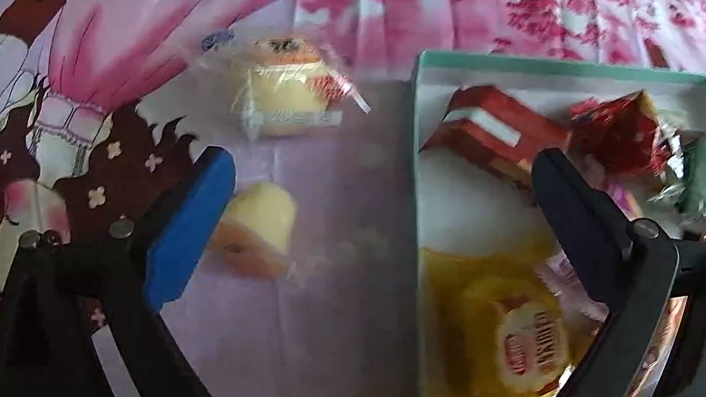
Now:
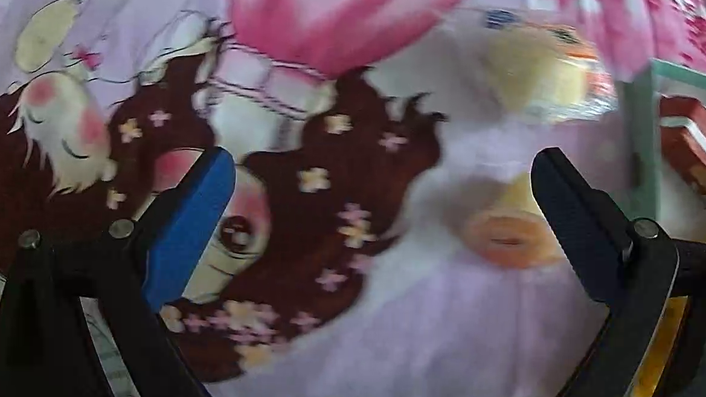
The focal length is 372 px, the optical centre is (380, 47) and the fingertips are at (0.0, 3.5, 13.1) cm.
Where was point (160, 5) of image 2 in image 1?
[6, 68]
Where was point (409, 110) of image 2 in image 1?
[166, 133]
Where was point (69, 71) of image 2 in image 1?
out of view
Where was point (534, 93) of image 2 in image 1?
[246, 106]
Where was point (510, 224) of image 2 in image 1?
[226, 232]
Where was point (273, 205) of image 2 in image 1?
[71, 219]
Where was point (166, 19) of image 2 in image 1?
[9, 78]
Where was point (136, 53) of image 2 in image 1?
out of view
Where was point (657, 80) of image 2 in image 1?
[432, 73]
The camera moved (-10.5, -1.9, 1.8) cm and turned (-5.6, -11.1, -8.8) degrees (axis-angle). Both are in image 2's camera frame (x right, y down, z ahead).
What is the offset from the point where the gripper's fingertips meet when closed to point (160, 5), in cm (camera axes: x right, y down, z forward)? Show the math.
In image 1: (6, 68)
Lens distortion: too large to triangulate
Estimated depth ≈ 20.5 cm
Right of the camera ≈ -13.9 cm
Down from the camera ≈ -2.7 cm
Offset = (right, down, depth) − fingertips = (-13.9, -2.7, 20.5) − (0.0, 3.5, 13.1) = (-13.9, -6.2, 7.4) cm
Between the fingers? no
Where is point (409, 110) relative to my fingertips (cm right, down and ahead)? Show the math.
In image 1: (166, 133)
Lens distortion: too large to triangulate
Estimated depth ≈ 19.2 cm
Right of the camera = (x − centre x) × depth ÷ focal length = (409 − 380) × 19.2 ÷ 372 = 1.5 cm
Down from the camera = (y − centre y) × depth ÷ focal length = (110 − 47) × 19.2 ÷ 372 = 3.3 cm
Offset = (right, down, depth) − fingertips = (1.5, 3.3, 19.2) − (0.0, 3.5, 13.1) = (1.5, -0.2, 6.1) cm
Between the fingers? no
